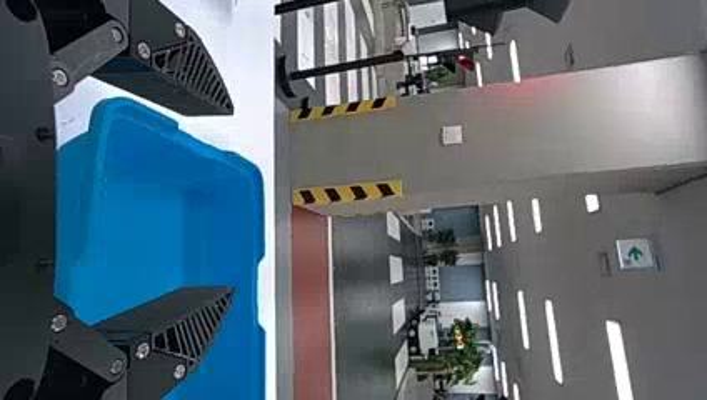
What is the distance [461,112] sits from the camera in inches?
96.31

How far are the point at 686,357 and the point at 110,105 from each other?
3.698 metres

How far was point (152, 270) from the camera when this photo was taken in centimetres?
37.8

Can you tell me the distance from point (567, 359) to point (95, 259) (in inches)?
252.44

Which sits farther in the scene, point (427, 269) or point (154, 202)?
point (427, 269)

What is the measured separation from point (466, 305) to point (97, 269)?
537.75 inches

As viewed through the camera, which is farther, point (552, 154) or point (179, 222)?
point (552, 154)

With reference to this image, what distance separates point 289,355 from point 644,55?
11.379 feet

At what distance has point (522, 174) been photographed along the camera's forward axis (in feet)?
7.424

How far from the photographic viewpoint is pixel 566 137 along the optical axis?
224.8 cm

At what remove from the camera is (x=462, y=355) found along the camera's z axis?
8.699m

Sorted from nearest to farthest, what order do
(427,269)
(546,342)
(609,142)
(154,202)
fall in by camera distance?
(154,202) → (609,142) → (546,342) → (427,269)

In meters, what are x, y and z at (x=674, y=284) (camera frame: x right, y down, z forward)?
(2.347, 0.641, 2.672)

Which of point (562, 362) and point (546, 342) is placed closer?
point (562, 362)

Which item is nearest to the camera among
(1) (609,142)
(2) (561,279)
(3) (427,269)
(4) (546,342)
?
(1) (609,142)

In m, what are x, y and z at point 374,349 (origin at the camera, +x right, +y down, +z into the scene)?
(0.208, 2.091, 4.994)

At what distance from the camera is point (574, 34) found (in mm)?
4012

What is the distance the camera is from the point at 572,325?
497.2 cm

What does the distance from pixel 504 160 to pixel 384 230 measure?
4475 mm

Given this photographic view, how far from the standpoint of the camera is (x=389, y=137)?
8.310 feet

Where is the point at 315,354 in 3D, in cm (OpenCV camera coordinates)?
(-35.4, 127.7, 295.1)

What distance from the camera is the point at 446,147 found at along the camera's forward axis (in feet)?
7.941

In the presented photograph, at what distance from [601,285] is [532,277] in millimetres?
3167
